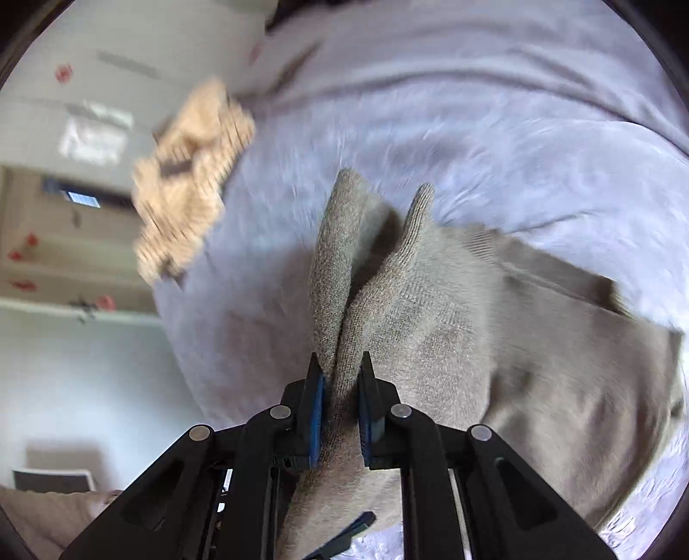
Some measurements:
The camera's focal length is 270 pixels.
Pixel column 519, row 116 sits 19.3cm from the camera.
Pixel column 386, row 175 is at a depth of 29.0cm.
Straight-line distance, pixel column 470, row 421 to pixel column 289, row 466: 14.0cm.
